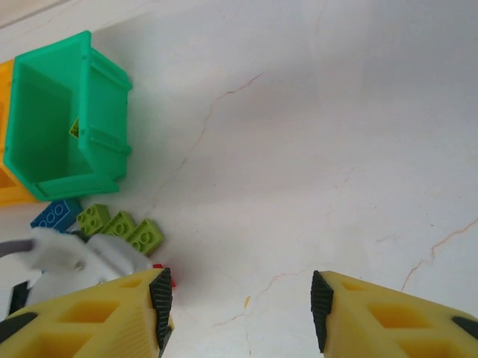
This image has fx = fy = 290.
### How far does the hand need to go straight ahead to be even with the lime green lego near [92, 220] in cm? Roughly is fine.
roughly 22 cm

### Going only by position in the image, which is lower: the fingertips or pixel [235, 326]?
pixel [235, 326]

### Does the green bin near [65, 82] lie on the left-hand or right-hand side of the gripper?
left

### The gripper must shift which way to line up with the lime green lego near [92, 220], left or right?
left

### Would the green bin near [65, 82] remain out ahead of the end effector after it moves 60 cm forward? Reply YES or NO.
NO

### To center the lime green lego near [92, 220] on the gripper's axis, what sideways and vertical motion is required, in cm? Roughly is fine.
left: 18 cm, down: 13 cm

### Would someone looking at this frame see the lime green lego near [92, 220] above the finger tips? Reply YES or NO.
YES

